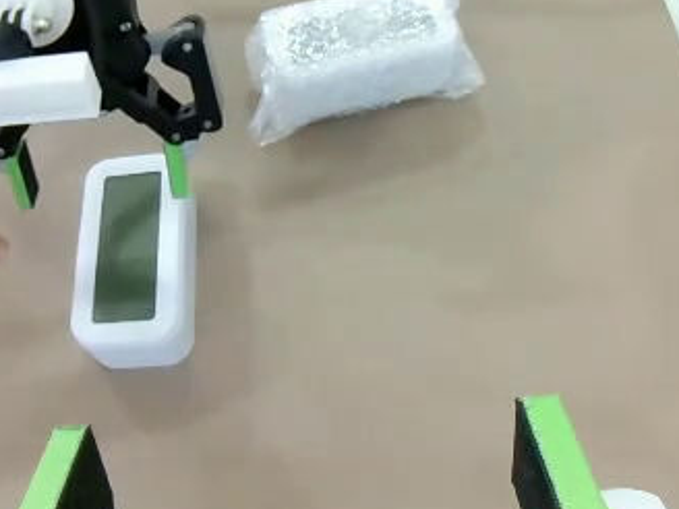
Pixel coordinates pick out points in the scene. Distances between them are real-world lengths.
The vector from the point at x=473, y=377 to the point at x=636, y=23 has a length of 34 cm.
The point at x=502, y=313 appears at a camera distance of 48 cm.
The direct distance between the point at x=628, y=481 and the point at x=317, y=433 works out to 19 cm.
